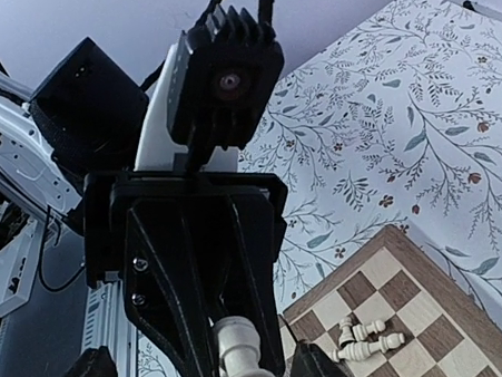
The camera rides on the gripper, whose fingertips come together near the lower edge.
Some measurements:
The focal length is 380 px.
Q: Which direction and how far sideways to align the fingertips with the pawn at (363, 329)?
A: Right 141 millimeters
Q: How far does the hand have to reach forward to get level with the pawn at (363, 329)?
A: 133 millimeters
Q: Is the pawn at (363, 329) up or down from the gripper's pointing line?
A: Down
